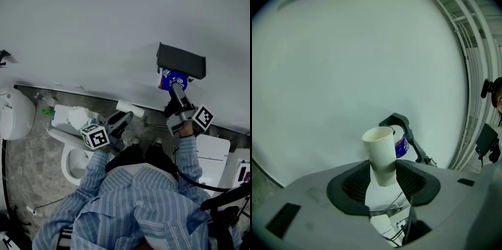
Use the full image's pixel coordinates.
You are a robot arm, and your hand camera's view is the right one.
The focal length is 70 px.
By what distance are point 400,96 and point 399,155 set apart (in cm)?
26.1

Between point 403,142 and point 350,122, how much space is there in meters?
0.22

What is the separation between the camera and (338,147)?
1.019 feet

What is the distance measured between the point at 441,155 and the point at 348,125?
131.7 cm

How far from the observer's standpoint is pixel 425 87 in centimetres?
35.7

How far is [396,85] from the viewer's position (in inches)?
11.95

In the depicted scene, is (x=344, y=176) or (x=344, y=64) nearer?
(x=344, y=176)

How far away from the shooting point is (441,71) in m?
0.36

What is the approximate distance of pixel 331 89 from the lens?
9.07 inches

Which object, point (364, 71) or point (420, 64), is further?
point (420, 64)

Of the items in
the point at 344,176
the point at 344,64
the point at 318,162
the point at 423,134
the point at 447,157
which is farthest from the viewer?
the point at 447,157

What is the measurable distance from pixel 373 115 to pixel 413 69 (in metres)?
0.32

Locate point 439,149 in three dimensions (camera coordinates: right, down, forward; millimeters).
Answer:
(773, 312, 720)

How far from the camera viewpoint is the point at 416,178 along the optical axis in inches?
2.44

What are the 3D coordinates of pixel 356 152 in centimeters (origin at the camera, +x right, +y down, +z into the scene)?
(-10.3, 13.4, 34.8)

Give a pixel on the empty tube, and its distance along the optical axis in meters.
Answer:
(380, 148), 0.097 meters

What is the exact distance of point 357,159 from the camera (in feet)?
1.20

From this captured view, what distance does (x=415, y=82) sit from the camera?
12.87 inches
